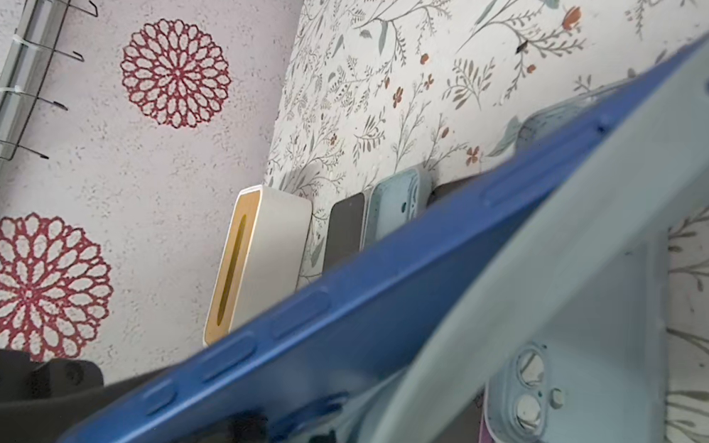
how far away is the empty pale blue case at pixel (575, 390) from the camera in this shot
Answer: About 7.8 in.
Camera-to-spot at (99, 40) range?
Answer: About 28.5 in.
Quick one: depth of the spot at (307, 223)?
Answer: About 20.6 in.
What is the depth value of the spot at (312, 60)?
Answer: About 26.3 in.
